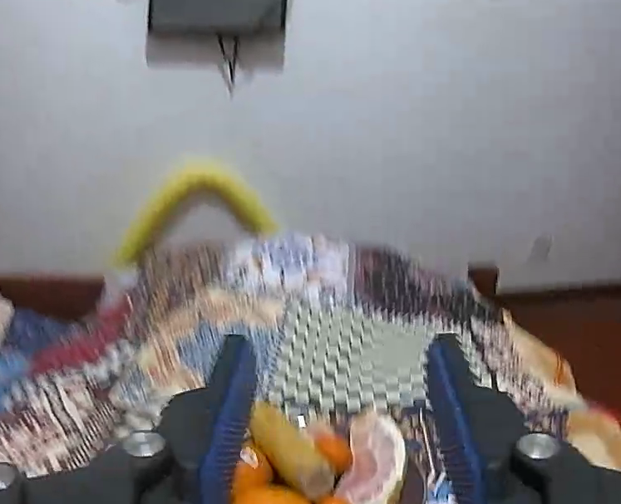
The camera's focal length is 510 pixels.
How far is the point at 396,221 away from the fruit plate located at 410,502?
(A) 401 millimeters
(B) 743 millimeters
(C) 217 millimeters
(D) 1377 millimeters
D
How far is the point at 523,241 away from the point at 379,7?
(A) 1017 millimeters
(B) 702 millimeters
A
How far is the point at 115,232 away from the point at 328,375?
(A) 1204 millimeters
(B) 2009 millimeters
A
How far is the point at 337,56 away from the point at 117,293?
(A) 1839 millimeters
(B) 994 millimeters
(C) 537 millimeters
B
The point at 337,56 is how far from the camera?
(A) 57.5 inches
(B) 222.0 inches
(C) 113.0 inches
A
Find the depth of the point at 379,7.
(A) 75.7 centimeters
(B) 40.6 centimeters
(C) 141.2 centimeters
C
